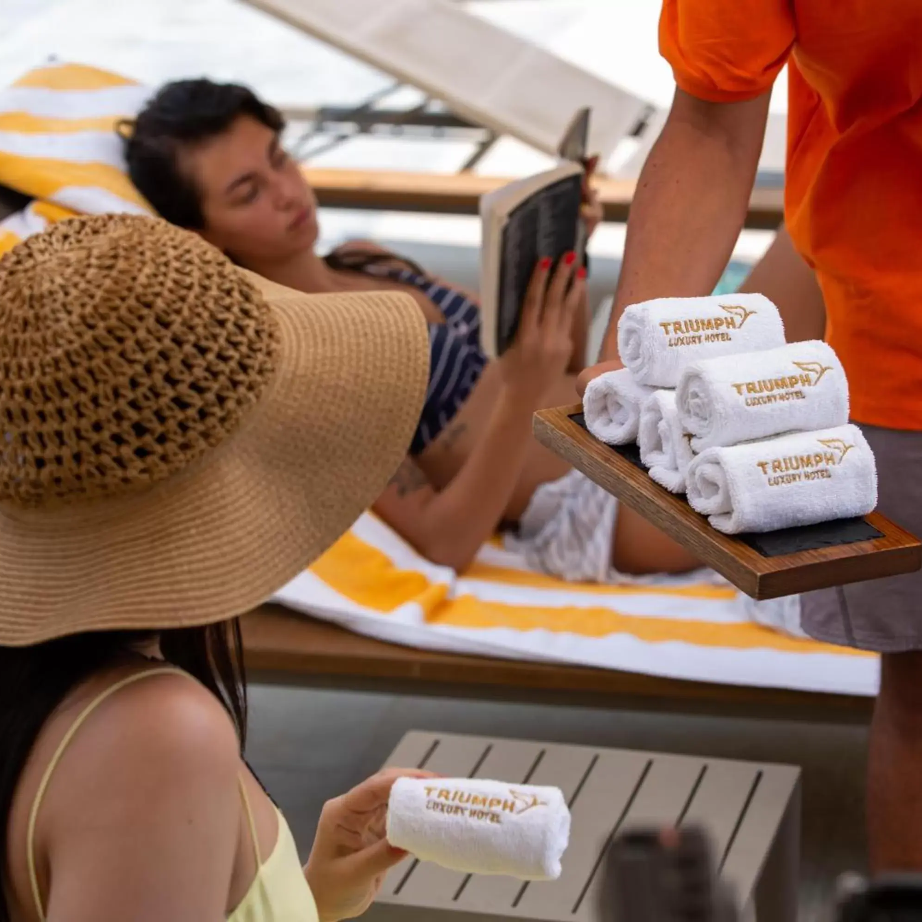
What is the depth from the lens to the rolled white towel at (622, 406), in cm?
163.0
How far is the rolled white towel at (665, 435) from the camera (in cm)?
155.8
